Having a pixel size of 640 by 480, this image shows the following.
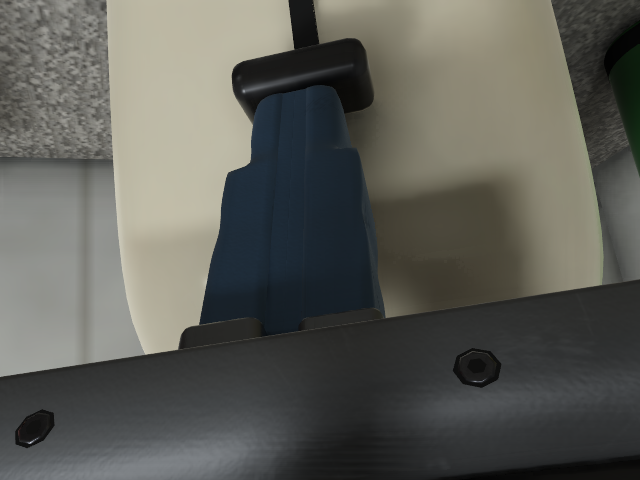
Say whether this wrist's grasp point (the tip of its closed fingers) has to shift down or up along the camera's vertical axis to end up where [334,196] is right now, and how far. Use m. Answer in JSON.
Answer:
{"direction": "down", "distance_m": 0.021}

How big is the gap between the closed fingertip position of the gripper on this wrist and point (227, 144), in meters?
0.031

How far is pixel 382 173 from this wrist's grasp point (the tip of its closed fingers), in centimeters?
2.6

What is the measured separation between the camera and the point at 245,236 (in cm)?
10.7

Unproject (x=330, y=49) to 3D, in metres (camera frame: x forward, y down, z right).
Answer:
(0.143, -0.045, 0.002)

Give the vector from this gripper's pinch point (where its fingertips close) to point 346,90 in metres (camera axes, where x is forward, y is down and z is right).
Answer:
(-0.003, -0.008, 0.010)

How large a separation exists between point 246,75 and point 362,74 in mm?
28

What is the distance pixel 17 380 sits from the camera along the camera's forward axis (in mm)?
76

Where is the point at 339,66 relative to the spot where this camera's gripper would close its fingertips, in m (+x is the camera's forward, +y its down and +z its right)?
(-0.010, -0.012, 0.008)

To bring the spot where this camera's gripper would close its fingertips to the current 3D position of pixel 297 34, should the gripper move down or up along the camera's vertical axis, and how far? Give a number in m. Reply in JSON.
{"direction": "up", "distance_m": 0.030}

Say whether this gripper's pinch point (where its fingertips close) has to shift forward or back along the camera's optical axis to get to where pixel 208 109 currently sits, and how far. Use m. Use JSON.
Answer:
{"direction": "forward", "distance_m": 0.026}

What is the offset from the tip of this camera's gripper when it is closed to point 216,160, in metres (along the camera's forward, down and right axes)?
(0.021, 0.006, -0.026)

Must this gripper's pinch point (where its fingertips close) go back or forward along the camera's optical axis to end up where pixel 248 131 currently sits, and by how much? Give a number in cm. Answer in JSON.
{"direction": "forward", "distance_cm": 2.1}

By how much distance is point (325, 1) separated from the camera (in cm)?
17.9

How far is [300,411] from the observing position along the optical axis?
6.4 centimetres

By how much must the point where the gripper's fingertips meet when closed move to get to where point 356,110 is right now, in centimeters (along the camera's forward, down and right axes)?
(0.7, -0.5, 1.3)

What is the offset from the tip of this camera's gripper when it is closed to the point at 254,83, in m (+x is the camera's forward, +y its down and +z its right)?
(-0.006, -0.009, -0.012)

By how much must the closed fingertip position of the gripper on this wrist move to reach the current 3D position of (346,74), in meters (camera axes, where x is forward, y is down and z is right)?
(-0.009, -0.010, 0.010)
